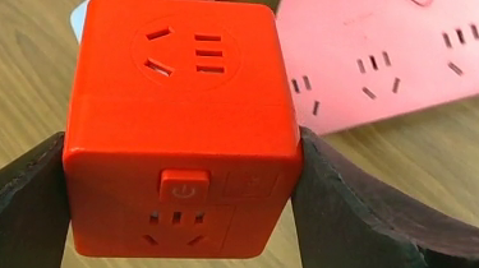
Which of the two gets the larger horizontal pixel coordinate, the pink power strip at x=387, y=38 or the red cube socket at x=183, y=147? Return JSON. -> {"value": "the pink power strip"}
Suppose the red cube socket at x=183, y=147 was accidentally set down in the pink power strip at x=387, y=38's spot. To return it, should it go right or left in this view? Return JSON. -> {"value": "left"}
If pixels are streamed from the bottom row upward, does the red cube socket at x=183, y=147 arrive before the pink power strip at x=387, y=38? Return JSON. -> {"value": "yes"}
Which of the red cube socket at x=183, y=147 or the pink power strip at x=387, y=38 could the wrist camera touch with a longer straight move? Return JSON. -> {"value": "the pink power strip"}
